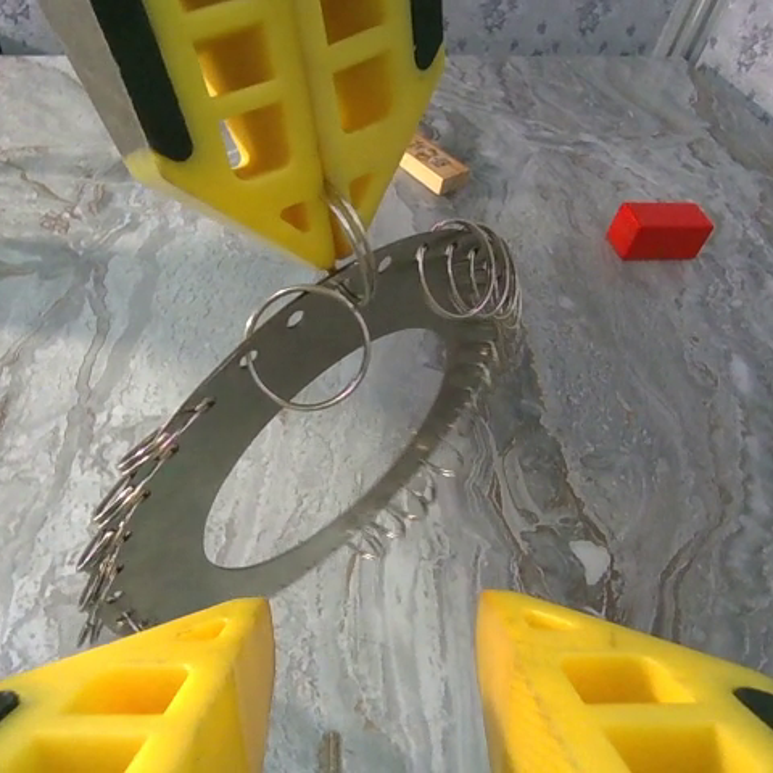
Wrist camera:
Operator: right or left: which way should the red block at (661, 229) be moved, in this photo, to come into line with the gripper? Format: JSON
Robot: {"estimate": "left"}
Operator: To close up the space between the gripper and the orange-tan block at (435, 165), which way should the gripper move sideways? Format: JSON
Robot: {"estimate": "right"}
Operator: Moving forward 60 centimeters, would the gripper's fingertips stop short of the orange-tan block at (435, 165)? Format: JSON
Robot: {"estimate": false}
